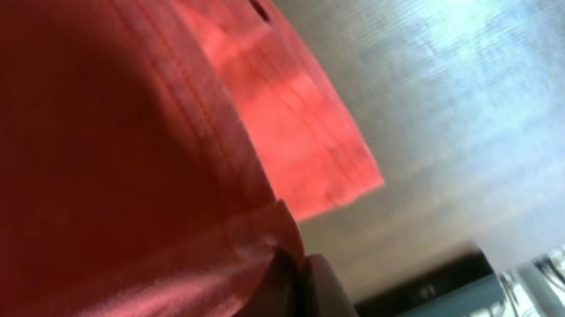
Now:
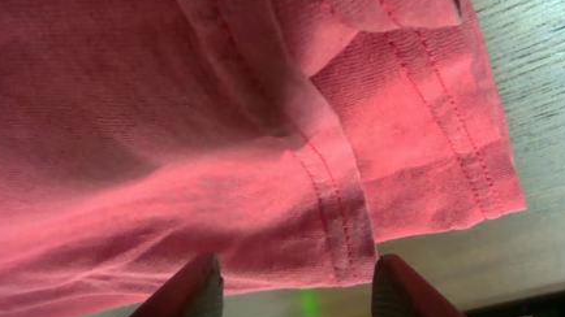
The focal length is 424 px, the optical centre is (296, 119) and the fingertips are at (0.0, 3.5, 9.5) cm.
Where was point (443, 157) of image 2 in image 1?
[317, 151]
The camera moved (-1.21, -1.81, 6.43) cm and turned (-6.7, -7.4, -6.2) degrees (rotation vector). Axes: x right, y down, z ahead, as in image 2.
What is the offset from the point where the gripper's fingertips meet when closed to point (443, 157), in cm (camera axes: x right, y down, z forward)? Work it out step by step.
In image 1: (317, 151)
Lens distortion: small
Corrected for the turn = (317, 151) rotated by (6.7, 7.4, 6.2) degrees = (371, 107)
Parallax in x = 371 − 443 = -72 px
Pixels from centre = 371 − 296 = 75 px
Depth = (focal length × move right − pixels from centre × move ahead) ÷ parallax = (424 × (-1.21) − 75 × 6.43) ÷ (-72) = (-513.04 − 482.25) ÷ (-72) = -995.29 ÷ (-72) = 13.8 cm
Right of the camera = (x − centre x) × depth ÷ focal length = (443 − 296) × 13.8 ÷ 424 = 4.8 cm
Down from the camera = (y − centre y) × depth ÷ focal length = (157 − 119) × 13.8 ÷ 424 = 1.2 cm
Offset = (right, down, depth) − fingertips = (4.8, 1.2, 13.8) − (0.0, 3.5, 9.5) = (4.8, -2.3, 4.3) cm
Between the fingers? no
